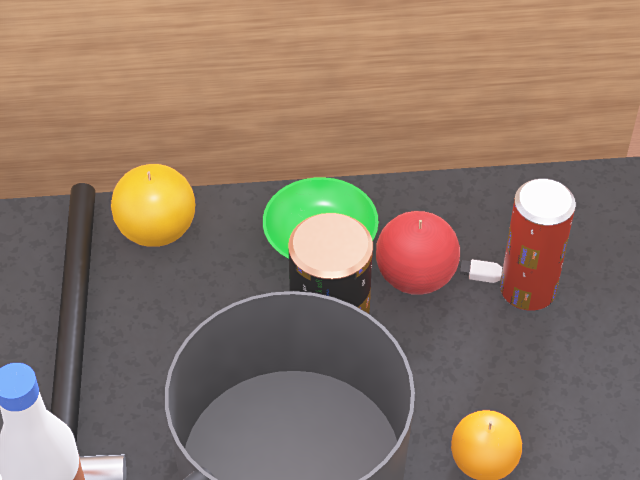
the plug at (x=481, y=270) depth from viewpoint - 1.31 m
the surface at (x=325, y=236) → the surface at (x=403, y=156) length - 0.64 m
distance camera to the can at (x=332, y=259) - 1.19 m
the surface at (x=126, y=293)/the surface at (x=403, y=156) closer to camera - the surface at (x=126, y=293)
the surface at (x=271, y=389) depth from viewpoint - 1.23 m
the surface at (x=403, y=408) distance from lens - 1.15 m
